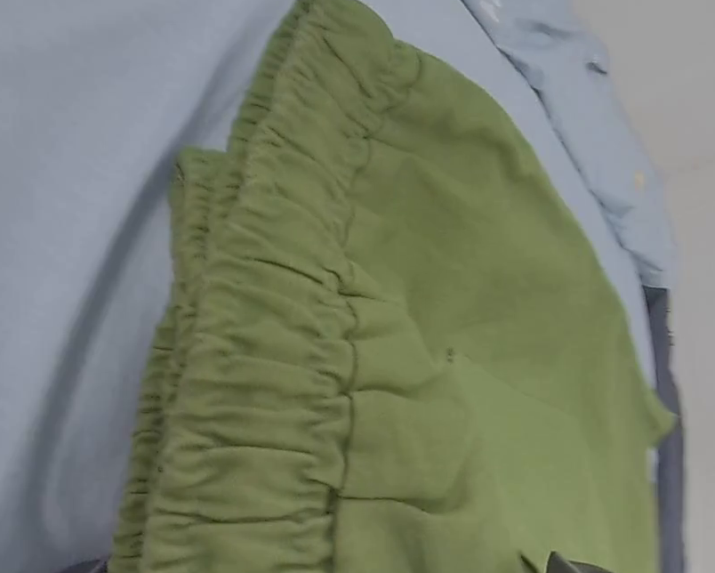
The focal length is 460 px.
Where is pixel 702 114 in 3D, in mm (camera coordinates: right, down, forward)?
(1130, -589, 1284)

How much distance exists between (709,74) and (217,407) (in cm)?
193.4

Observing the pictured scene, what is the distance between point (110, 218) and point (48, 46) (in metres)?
0.048

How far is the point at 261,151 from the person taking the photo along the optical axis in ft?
0.290

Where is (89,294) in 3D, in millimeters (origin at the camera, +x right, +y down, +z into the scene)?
(-54, 1, 84)

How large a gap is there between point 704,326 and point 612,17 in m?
1.000

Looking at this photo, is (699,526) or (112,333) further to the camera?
(699,526)

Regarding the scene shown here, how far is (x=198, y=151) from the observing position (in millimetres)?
108

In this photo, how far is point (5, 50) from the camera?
0.083 metres

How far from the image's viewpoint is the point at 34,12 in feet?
0.297

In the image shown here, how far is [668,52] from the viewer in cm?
132.1

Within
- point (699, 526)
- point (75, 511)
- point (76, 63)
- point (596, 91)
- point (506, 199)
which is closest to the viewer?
point (75, 511)

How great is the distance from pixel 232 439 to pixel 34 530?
4.0 centimetres

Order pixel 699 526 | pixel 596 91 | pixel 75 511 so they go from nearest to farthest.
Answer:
pixel 75 511
pixel 596 91
pixel 699 526

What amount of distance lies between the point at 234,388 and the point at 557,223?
0.133 m

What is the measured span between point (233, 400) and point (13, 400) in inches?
1.59

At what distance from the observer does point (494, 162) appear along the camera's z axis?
0.440 ft

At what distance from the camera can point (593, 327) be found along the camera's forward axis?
0.204 m

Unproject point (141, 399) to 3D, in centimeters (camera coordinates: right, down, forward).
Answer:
(-4.4, 2.2, 8.6)

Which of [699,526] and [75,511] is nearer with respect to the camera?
[75,511]

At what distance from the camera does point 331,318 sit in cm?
9.0

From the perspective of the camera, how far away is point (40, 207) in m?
0.081
